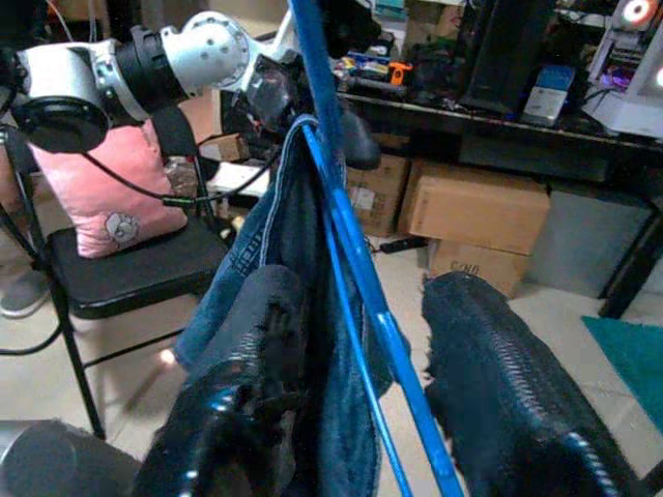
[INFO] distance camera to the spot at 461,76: 122.7 centimeters
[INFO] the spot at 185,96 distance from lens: 35.4 centimeters
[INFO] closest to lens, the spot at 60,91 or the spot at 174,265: The spot at 60,91
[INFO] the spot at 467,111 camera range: 125.7 centimeters
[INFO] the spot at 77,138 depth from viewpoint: 32.9 centimeters
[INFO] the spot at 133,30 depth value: 32.8 centimeters
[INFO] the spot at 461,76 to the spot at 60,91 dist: 115.6 centimeters
